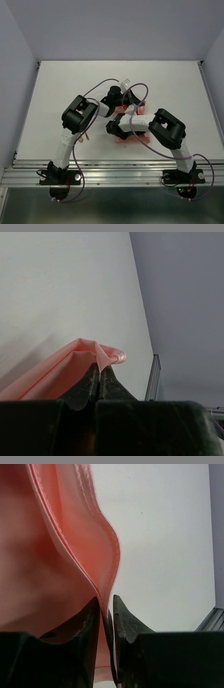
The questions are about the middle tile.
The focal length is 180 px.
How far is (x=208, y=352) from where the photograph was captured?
62.3 centimetres

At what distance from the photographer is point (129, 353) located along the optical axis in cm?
39.9

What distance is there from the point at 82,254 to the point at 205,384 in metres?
0.67

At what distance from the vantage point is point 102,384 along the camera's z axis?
97 mm

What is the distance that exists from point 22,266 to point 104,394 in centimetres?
12.9

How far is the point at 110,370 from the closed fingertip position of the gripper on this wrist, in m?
0.03

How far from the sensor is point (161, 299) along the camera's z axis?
0.56m

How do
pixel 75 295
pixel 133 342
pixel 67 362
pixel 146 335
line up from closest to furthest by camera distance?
1. pixel 67 362
2. pixel 75 295
3. pixel 133 342
4. pixel 146 335

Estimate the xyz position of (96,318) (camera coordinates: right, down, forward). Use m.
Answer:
(-0.023, -0.037, 0.265)

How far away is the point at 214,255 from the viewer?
46.5 cm

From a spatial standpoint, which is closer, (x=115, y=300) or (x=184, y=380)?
(x=115, y=300)

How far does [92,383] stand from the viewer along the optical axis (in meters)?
0.10

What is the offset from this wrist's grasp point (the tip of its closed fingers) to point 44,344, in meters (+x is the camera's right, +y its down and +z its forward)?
(-0.053, -0.018, 0.017)

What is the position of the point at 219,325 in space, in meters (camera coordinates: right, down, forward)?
(0.328, -0.058, 0.560)

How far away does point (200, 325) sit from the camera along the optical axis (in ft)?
1.89

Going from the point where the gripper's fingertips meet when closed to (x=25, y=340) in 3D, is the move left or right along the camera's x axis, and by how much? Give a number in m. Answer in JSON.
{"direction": "left", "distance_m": 0.062}

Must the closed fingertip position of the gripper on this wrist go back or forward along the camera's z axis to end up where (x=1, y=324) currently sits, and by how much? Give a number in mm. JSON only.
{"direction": "back", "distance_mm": 21}

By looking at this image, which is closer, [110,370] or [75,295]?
[110,370]

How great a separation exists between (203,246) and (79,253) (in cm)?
37.9

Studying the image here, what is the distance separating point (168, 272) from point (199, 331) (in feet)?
0.70

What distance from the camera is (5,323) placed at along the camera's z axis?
13.1 cm

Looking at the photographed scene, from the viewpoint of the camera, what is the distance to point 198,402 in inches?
30.02

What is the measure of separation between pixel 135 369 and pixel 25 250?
0.34 metres

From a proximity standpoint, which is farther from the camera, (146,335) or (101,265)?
(146,335)

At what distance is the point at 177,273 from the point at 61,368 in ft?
1.56

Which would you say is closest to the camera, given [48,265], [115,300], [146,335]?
[48,265]

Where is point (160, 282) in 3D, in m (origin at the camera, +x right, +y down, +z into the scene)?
(0.142, -0.180, 0.536)
